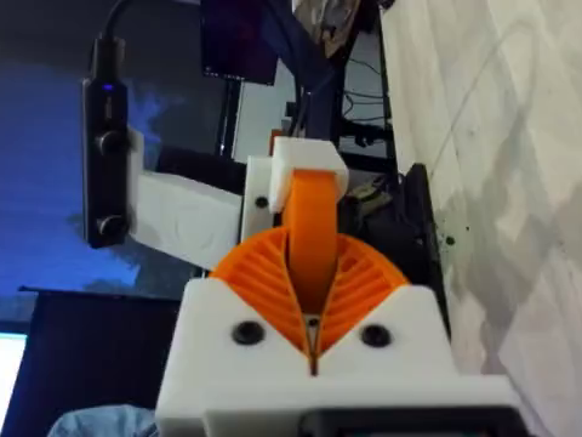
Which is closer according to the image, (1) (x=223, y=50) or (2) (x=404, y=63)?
(2) (x=404, y=63)

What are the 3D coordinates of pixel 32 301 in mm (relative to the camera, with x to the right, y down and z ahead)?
(-1315, 422, 2292)

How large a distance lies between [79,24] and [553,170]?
10.659ft

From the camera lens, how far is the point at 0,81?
2.655 meters

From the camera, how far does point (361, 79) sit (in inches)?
87.23

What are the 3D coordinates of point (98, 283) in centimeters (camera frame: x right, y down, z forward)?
(-101.5, 34.3, 237.5)

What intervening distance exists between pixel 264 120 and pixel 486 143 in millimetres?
2422

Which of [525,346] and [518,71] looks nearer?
[525,346]

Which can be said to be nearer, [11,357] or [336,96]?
[336,96]

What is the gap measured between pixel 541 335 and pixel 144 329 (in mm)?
1858

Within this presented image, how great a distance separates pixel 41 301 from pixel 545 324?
2024mm

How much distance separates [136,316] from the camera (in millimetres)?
1933

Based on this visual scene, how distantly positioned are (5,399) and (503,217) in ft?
8.393

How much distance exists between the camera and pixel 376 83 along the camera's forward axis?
7.290ft

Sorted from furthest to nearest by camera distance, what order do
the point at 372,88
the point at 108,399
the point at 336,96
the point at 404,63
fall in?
the point at 372,88 > the point at 108,399 > the point at 336,96 > the point at 404,63

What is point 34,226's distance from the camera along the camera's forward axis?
7.924 ft

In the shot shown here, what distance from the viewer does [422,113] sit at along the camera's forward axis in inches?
20.08

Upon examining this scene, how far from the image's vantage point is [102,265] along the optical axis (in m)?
2.409

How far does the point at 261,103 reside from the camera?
2.768m

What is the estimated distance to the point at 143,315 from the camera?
6.371ft

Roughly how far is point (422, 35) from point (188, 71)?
8.297 feet

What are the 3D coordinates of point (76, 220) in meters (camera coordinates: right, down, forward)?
(-1.174, 0.009, 2.465)

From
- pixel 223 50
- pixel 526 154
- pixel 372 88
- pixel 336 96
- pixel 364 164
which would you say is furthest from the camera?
pixel 364 164
